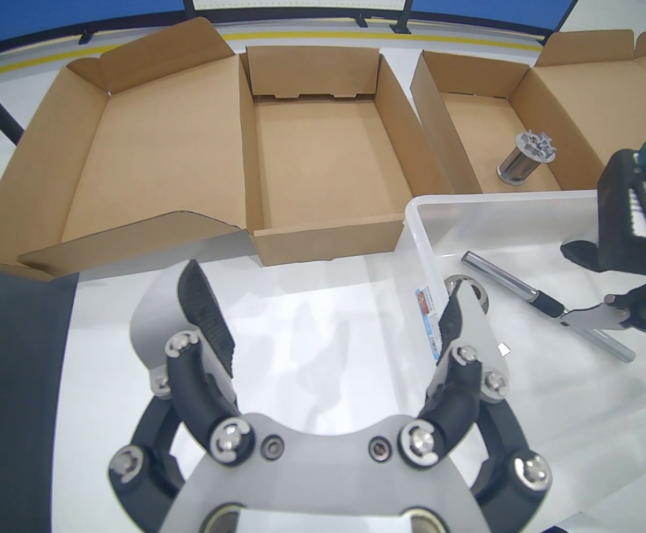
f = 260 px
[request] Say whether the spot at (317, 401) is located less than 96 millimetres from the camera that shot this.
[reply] No.
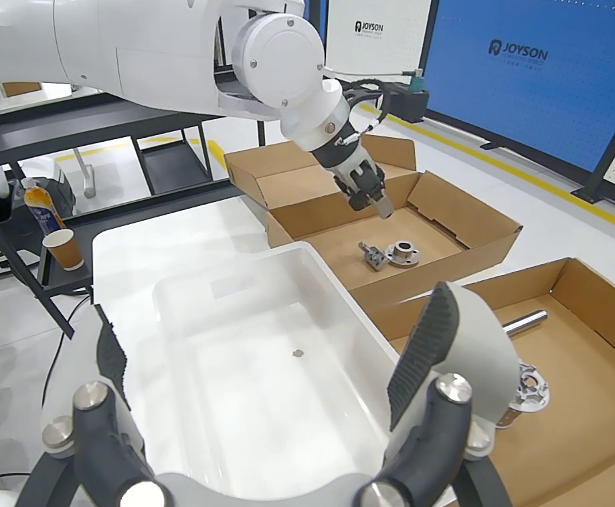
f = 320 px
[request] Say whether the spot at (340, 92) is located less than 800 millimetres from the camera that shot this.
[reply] Yes.
